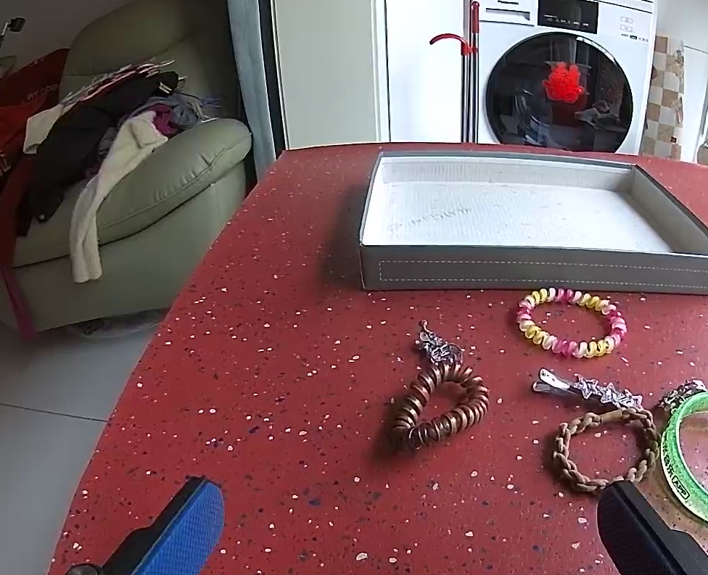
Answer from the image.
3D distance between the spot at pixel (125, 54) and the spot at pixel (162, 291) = 97.8 centimetres
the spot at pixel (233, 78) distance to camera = 133.4 centimetres
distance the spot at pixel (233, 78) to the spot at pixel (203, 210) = 60.3 centimetres
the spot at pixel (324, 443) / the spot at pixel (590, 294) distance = 21.0 centimetres
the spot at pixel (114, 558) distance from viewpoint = 6.8 centimetres
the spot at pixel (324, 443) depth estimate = 20.9 centimetres
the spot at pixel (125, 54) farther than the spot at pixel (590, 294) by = 105.1 centimetres
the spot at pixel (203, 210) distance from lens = 101.4 centimetres
